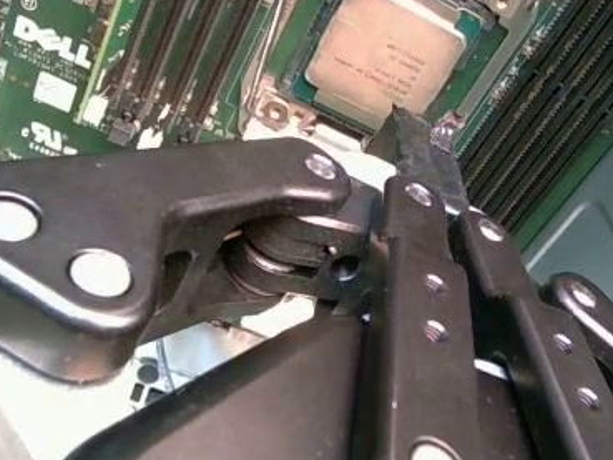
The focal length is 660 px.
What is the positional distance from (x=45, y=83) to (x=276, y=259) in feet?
0.53

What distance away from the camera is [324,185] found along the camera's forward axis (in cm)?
10.6

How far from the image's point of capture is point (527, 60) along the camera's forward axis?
21.4 centimetres

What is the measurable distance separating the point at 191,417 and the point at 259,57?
17.3 centimetres

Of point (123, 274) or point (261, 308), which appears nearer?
point (123, 274)

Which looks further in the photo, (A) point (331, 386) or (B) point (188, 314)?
(B) point (188, 314)

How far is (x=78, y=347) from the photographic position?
0.07 meters

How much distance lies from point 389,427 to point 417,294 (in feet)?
0.08

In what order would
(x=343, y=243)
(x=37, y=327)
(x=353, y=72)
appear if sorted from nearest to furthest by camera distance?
1. (x=37, y=327)
2. (x=343, y=243)
3. (x=353, y=72)

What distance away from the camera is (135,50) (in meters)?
0.22

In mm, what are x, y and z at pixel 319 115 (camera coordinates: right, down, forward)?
(5, -40, 229)

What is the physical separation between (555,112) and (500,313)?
146 mm

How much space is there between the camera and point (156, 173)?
8.9 centimetres

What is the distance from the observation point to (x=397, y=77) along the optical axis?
213 mm

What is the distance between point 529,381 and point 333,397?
1.18 inches

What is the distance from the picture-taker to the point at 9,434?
66 millimetres

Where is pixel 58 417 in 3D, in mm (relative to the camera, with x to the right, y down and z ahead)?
(-24, 18, 67)

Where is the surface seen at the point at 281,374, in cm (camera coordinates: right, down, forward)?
(-0.3, 1.6, 7.3)

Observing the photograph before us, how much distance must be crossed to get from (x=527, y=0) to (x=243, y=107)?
0.10 metres

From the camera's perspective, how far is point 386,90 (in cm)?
21.6

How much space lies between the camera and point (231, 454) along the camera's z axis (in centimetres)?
6.2

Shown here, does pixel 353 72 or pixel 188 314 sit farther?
pixel 353 72

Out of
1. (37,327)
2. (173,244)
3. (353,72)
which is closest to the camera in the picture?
(37,327)
